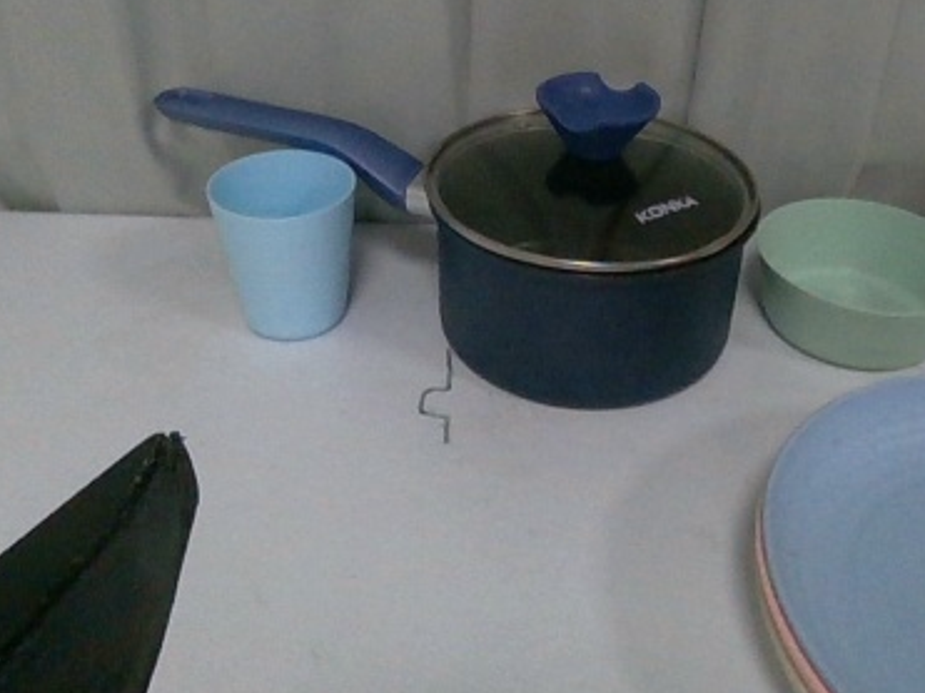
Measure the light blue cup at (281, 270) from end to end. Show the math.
Physical span: about 10.3 cm
Endpoints: (281, 150), (281, 337)
Span in the image = 337 - 150 = 187 px
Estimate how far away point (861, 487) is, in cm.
44.0
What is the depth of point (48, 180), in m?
0.640
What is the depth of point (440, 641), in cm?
37.8
